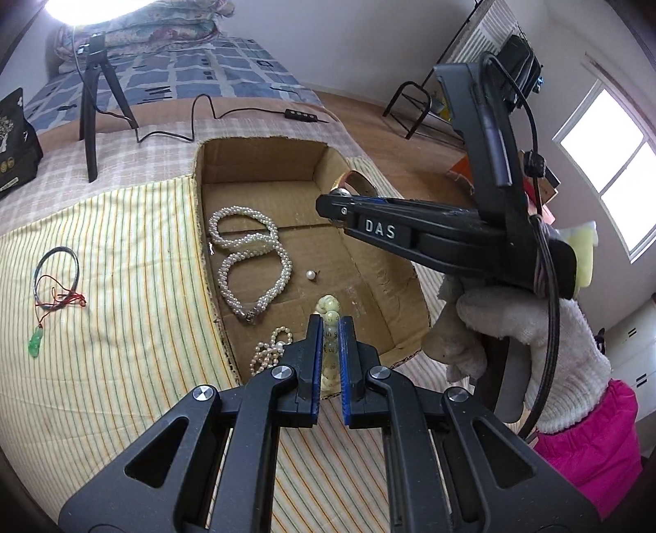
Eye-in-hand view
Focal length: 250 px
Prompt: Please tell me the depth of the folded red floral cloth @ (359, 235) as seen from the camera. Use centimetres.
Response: not visible

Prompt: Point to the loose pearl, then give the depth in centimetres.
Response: (310, 276), 24.9 centimetres

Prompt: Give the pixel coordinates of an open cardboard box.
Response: (369, 279)

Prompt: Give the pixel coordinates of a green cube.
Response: no green cube in this image

